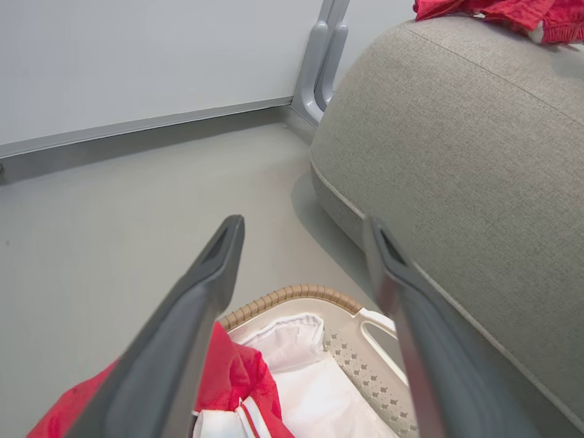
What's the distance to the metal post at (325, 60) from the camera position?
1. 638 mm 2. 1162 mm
1
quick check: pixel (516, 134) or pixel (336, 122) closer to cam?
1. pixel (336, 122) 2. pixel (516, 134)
2
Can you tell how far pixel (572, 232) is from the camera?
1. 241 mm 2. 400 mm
1
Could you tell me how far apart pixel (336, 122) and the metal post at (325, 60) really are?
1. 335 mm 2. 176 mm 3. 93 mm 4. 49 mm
1
